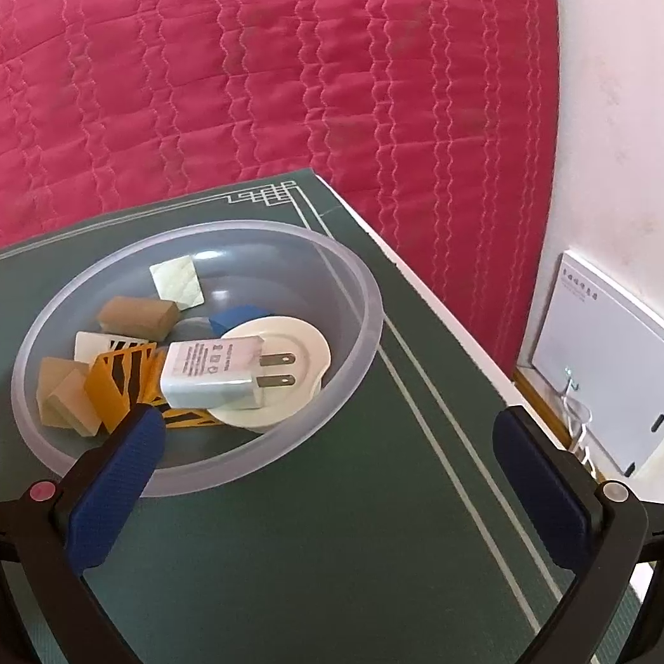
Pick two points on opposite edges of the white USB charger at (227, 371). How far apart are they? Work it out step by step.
Real size ≈ 3.0 cm
Opposite edges: (227, 338), (227, 406)
Apparent size = 406 - 338 = 68 px
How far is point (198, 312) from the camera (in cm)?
25.8
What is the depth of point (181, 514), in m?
0.14
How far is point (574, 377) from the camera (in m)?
0.72
